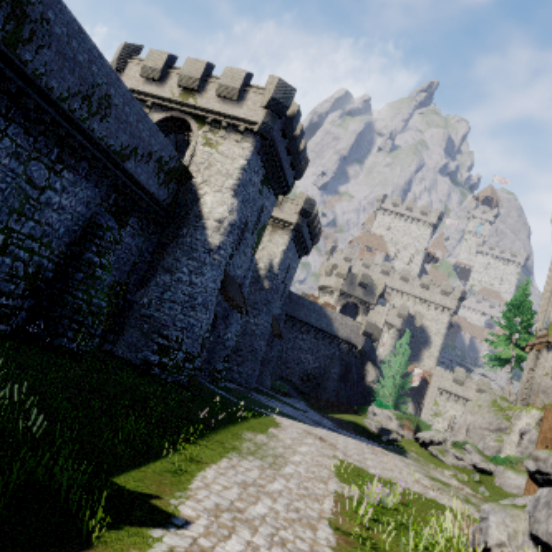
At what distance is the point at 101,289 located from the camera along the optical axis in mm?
21095

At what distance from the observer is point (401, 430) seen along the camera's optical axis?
1957 inches

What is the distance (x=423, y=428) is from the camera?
49.2m

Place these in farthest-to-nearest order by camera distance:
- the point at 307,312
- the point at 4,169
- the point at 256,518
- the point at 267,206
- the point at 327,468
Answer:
the point at 307,312 → the point at 267,206 → the point at 327,468 → the point at 4,169 → the point at 256,518

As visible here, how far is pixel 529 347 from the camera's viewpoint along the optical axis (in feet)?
185

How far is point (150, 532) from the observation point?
27.7 ft

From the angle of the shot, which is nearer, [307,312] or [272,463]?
[272,463]

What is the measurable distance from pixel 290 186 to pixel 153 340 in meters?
16.8

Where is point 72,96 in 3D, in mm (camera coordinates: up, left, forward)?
(5972, 6822, 16222)

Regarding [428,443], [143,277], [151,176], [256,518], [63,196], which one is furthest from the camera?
[428,443]

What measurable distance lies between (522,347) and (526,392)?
509 cm

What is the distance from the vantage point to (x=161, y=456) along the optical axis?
41.7 feet

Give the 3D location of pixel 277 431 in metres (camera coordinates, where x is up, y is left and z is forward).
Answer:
(-6.38, 0.18, 24.13)

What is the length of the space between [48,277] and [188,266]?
852cm

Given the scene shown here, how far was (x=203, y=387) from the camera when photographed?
3009 cm

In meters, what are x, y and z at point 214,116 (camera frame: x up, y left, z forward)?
(9.04, 3.52, 28.81)

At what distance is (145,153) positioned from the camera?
73.5 ft

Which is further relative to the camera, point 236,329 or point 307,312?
point 307,312

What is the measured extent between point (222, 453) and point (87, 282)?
907cm

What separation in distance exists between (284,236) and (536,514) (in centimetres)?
3549

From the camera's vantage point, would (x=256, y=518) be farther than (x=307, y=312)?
No

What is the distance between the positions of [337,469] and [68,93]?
54.1ft

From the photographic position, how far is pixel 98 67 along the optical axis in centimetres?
1695
